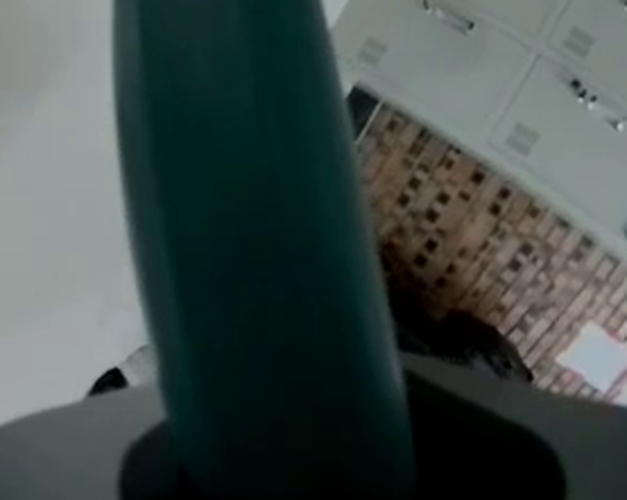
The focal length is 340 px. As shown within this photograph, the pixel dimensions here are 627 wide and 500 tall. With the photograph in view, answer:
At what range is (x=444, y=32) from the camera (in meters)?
0.655

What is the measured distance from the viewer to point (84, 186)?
0.477 metres

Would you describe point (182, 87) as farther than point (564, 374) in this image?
No

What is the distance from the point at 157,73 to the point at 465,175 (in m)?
1.185

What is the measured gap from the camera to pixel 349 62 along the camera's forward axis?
0.747 meters

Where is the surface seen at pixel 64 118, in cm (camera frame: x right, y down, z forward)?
(-33.2, -16.3, 37.3)

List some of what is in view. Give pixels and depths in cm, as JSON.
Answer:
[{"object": "teal handle", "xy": [241, 73], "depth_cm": 5.8}]

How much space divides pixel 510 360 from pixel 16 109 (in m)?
1.198

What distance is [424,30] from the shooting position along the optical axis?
66.9 cm

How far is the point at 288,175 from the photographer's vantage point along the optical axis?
0.060 meters

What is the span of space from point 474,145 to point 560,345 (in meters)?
0.907

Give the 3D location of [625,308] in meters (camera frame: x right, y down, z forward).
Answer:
(1.118, 0.255, 0.983)

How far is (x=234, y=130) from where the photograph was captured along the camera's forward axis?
0.059 m

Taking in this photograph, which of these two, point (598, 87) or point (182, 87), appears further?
point (598, 87)

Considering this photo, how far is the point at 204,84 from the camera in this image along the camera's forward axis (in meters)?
0.059

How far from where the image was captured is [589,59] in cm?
55.5

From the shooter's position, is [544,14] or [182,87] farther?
[544,14]

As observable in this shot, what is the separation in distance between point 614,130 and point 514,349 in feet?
2.267
